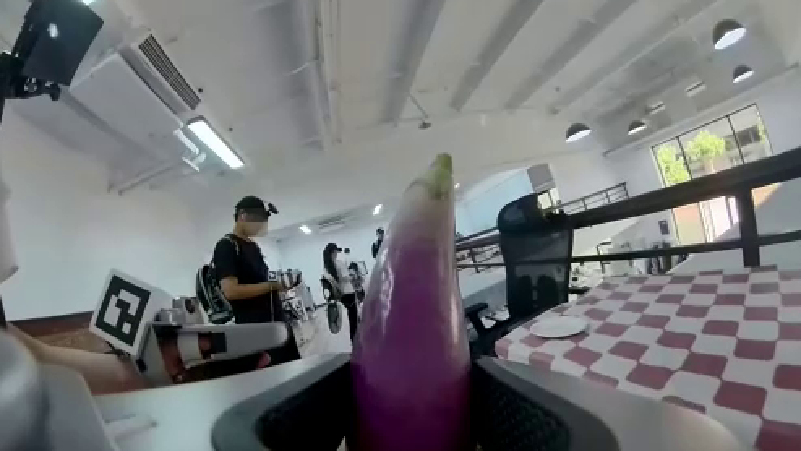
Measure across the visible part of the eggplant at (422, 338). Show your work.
Actual size ≈ 4.7 cm
Edge pixels: (353, 342), (465, 337)
Apparent size = √((465 − 353)² + (342 − 337)²) = 112 px
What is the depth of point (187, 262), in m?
2.993
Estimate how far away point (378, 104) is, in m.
3.805
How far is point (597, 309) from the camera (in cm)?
66.8
